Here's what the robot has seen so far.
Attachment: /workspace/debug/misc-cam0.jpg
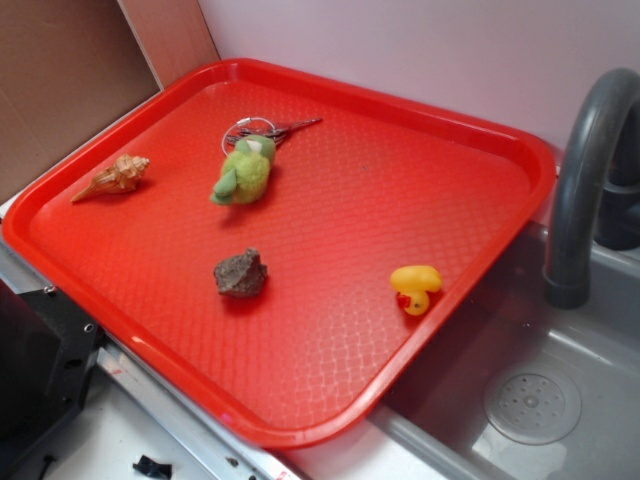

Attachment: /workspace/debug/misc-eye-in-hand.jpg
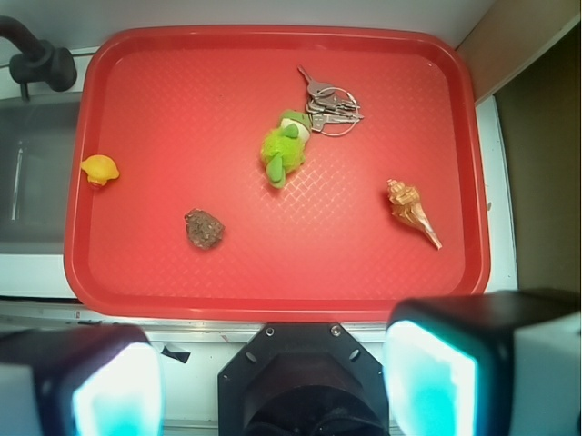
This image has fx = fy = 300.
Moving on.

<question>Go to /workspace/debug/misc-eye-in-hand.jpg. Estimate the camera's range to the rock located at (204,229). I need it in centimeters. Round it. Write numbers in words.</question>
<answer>Twenty-eight centimetres.</answer>
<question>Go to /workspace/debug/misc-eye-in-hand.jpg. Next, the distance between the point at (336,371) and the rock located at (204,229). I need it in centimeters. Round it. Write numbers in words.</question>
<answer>Sixteen centimetres.</answer>
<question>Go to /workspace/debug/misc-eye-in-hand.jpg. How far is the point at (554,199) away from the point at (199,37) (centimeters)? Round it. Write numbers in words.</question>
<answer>Thirty-nine centimetres.</answer>
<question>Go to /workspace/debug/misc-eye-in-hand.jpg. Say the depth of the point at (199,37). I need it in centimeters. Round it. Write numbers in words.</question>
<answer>Thirty-one centimetres.</answer>
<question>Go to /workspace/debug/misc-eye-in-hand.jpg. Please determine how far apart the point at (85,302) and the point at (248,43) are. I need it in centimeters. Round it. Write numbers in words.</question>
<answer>Thirty-one centimetres.</answer>
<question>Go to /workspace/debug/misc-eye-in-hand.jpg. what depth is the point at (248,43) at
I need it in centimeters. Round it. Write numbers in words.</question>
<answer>Thirty-two centimetres.</answer>
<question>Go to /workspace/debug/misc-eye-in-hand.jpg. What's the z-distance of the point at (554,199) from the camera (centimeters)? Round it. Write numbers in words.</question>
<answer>Twenty-six centimetres.</answer>
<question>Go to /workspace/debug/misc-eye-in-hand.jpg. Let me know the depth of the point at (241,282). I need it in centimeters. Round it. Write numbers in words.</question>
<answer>Twenty-nine centimetres.</answer>
